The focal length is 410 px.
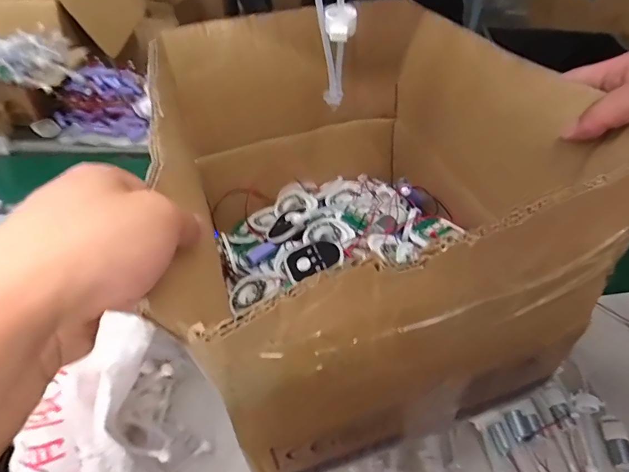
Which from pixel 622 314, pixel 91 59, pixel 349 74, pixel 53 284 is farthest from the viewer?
pixel 91 59

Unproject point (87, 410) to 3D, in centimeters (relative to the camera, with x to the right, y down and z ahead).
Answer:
(-20.5, 15.7, 38.7)

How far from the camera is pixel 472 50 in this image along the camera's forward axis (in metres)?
0.346

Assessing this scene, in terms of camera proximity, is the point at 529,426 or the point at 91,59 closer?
the point at 529,426

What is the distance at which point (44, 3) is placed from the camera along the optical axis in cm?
137.3

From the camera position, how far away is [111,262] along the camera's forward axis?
0.155 m

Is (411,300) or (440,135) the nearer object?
(411,300)

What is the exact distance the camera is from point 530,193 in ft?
1.217

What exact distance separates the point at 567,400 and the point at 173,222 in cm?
58.1

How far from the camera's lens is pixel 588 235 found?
0.755 feet

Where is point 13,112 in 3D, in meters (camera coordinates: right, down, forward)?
(-0.743, -0.306, 1.061)

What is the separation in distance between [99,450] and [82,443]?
0.016 metres

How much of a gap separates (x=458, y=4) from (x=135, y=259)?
139.2 cm

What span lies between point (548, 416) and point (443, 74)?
0.449m

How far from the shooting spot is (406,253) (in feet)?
1.321

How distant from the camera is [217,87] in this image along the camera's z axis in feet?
1.536

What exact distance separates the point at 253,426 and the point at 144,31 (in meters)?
2.478

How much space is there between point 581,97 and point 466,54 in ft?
0.364

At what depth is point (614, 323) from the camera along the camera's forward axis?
2.042ft

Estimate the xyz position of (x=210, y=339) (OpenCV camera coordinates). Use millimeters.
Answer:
(-38, 38, 157)

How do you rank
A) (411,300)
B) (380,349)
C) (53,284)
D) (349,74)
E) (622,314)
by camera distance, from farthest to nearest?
(622,314), (349,74), (380,349), (411,300), (53,284)

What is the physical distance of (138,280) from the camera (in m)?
0.162

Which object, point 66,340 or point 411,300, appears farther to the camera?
point 411,300
